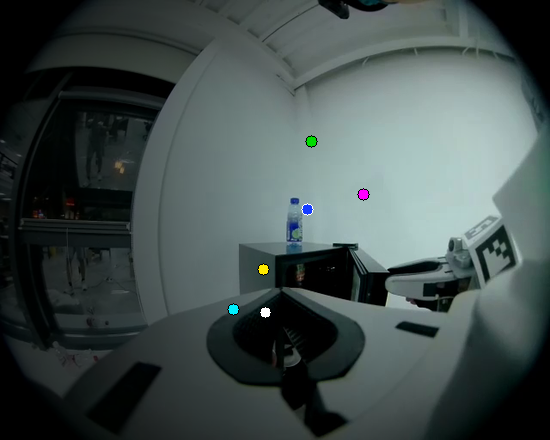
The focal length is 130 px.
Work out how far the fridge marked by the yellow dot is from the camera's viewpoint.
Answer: 37.2cm.
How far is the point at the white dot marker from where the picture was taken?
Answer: 8.6cm.
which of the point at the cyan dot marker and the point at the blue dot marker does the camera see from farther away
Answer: The point at the blue dot marker.
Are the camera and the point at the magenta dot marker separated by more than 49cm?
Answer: Yep.
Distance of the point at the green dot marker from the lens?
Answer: 100.4cm.
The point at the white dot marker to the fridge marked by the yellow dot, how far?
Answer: 29.7cm.
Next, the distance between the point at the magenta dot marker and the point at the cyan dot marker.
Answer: 95.8cm.
